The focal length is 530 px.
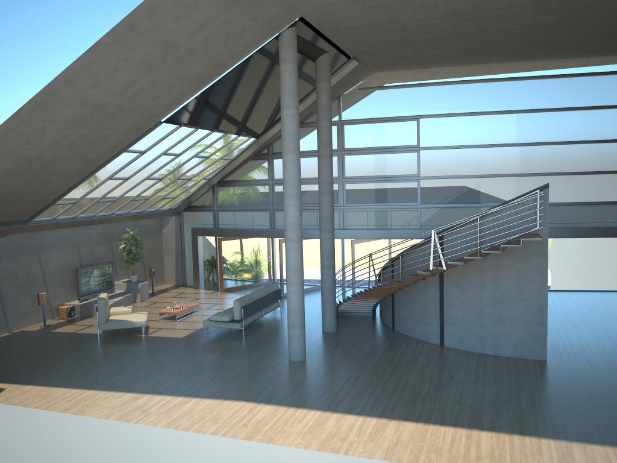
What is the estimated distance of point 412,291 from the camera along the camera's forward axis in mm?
12784

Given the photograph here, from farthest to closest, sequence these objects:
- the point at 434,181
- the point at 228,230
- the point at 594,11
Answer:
the point at 228,230, the point at 434,181, the point at 594,11

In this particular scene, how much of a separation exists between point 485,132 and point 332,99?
15.8ft

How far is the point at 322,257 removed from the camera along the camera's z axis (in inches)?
532

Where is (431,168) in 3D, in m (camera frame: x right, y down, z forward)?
(3.78, -1.93, 16.41)

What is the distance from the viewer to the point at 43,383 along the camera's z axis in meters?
10.5

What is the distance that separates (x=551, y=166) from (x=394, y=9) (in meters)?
7.99

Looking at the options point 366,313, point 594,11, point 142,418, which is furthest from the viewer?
point 366,313

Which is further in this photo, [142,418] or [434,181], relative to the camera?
[434,181]

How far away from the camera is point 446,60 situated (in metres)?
15.1

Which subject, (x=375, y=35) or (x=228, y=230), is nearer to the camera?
(x=375, y=35)

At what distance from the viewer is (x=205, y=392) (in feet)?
32.1

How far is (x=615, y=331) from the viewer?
1290cm

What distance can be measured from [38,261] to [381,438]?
11762 millimetres

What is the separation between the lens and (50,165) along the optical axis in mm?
11310

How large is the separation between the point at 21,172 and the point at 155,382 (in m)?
5.09

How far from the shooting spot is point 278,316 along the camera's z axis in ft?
50.2

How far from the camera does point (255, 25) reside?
33.1 ft

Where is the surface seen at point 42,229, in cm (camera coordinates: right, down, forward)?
(-712, -6, 1430)

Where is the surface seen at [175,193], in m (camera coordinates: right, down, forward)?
(-4.43, -1.27, 17.80)

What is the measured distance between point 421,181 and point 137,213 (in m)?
9.21

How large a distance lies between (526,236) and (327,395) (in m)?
4.83

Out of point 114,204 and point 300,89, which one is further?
point 114,204
